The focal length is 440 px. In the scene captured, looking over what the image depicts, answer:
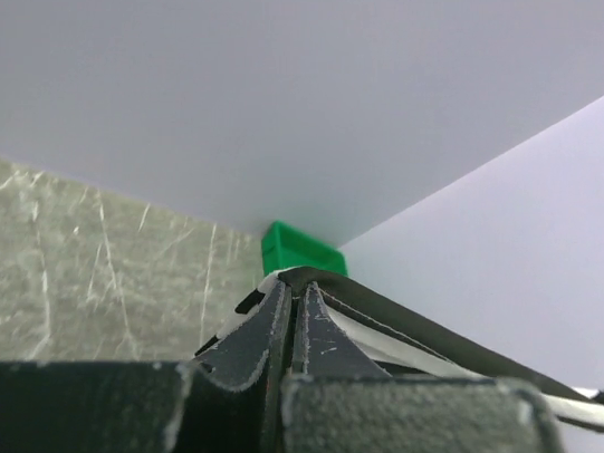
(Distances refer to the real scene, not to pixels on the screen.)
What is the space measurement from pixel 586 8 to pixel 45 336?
34.62 inches

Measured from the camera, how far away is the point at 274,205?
904mm

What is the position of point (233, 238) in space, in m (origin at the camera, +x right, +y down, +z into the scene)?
(-0.143, 0.025, 0.929)

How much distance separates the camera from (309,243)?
104.3 cm

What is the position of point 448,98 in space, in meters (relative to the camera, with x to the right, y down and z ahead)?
(0.248, -0.216, 0.733)

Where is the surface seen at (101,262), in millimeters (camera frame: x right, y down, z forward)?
(-306, 55, 672)

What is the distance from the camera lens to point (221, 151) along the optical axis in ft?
2.39

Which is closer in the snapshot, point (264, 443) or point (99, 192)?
point (264, 443)

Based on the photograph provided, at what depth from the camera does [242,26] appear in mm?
541

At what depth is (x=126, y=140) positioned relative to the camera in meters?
0.66

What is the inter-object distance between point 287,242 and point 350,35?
0.53 m

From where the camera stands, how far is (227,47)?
0.56 meters

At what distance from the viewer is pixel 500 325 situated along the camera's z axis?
0.83 meters

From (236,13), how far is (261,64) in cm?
8.1

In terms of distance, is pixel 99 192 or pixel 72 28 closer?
pixel 72 28

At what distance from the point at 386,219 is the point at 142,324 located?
617 millimetres

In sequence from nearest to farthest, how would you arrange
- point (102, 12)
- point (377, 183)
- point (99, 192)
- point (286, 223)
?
point (102, 12), point (99, 192), point (377, 183), point (286, 223)

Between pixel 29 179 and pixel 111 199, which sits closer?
pixel 29 179

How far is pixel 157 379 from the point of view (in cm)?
3.3

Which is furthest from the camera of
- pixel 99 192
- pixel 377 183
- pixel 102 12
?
pixel 377 183

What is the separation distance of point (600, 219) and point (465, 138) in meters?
0.28

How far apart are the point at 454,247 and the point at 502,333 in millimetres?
202

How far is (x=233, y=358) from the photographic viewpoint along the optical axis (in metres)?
0.08
